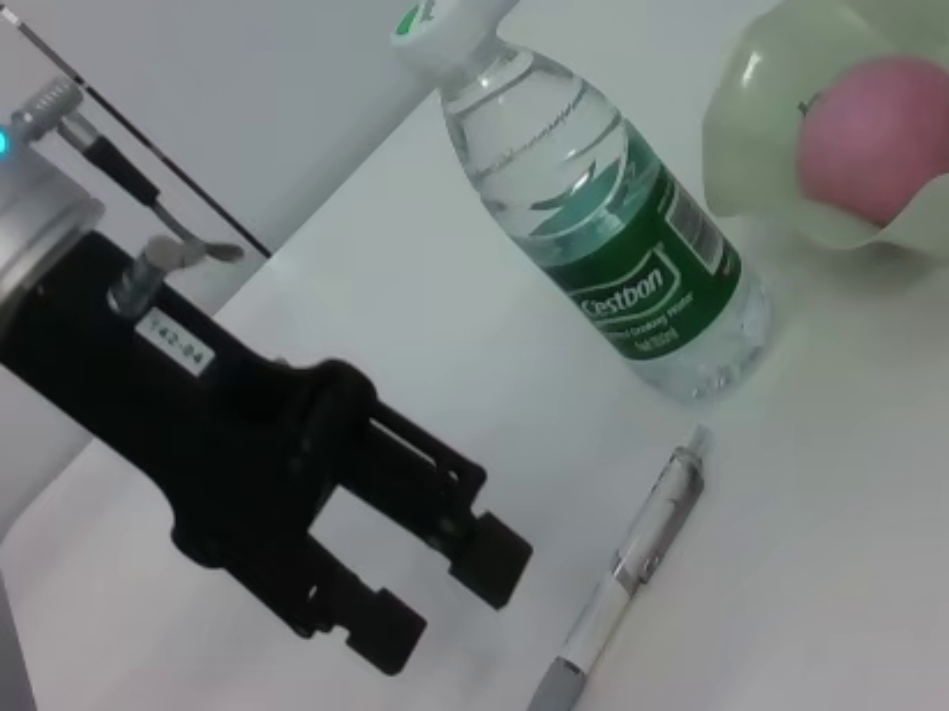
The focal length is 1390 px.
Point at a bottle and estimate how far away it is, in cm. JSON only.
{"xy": [559, 167], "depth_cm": 47.4}
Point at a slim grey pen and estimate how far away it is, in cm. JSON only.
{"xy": [673, 497], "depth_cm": 48.1}
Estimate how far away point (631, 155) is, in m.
0.48
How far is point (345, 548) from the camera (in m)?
0.61
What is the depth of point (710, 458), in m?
0.50
